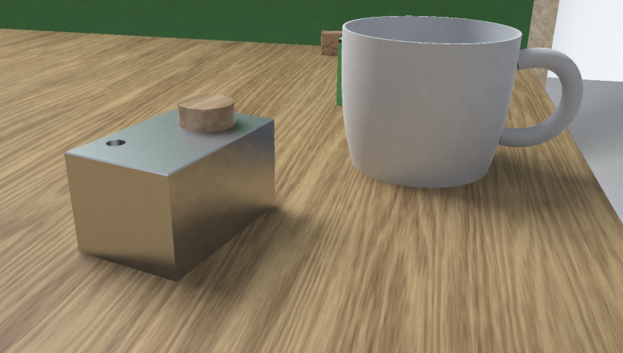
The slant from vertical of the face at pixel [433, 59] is 0 deg.
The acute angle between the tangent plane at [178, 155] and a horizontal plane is 0 deg.
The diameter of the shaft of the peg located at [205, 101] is 2.3 centimetres.
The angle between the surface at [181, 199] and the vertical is 0 deg.
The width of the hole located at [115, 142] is 0.7 centimetres.
